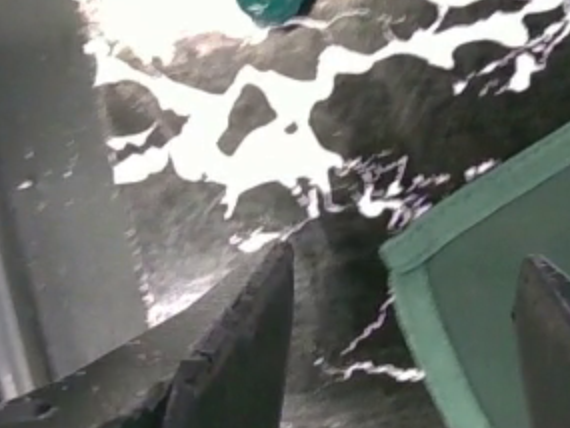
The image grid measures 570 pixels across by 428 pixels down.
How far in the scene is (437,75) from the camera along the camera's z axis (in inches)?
6.64

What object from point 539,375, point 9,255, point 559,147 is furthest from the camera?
point 9,255

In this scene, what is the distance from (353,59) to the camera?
0.17 metres

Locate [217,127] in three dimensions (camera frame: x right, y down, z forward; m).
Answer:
(-0.015, -0.020, 0.179)

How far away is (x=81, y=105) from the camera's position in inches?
7.25

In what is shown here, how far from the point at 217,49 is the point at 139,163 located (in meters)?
0.03

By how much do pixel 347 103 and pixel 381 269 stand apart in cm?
3.8

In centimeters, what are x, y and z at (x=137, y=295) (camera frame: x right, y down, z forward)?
(-3.3, 1.8, 18.9)

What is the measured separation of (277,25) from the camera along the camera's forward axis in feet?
0.56

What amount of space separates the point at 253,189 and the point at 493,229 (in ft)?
0.18

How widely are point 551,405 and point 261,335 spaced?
44 millimetres

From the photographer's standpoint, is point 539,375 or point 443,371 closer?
point 539,375

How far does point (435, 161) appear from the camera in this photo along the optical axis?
17.2 centimetres

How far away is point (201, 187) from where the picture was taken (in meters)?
0.18

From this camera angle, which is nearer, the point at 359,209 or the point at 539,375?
the point at 539,375

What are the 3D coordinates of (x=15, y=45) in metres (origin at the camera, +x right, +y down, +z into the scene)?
(-0.060, -0.038, 0.185)

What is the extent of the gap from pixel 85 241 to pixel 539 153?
10.5 centimetres

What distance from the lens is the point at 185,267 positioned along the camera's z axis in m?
0.18

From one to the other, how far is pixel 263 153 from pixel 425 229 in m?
0.04

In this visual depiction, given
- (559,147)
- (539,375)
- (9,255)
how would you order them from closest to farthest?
(539,375) → (559,147) → (9,255)

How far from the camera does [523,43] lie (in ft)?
0.54

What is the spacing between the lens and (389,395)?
0.18 metres
